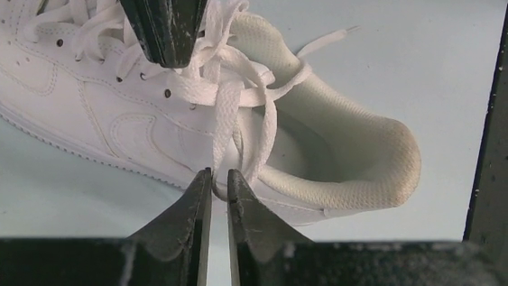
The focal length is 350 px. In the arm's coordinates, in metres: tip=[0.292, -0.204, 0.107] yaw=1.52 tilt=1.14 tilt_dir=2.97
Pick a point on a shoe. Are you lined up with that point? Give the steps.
Shoe: pixel (32, 29)
Going straight down, the gripper lands at: (218, 179)
Offset right in the image ≈ -0.086 m
Offset up in the image ≈ 0.072 m
Image right, in the arm's axes = (cos(yaw), sin(yaw)) = (cos(1.52), sin(1.52)) = (0.051, 0.999)
Image up, in the arm's axes = (-sin(yaw), cos(yaw)) = (-0.999, 0.051)
Move = offset right * image right + offset up * image up = -0.086 * (0.051, 0.999) + 0.072 * (-0.999, 0.051) = (-0.076, -0.082) m
Goal = tip + move = (0.292, -0.204) + (-0.076, -0.082) = (0.216, -0.286) m
Distance to move = sqrt((-0.076)^2 + (-0.082)^2) = 0.112 m
Lined up (within 0.02 m)? 0.112 >= 0.02, so no
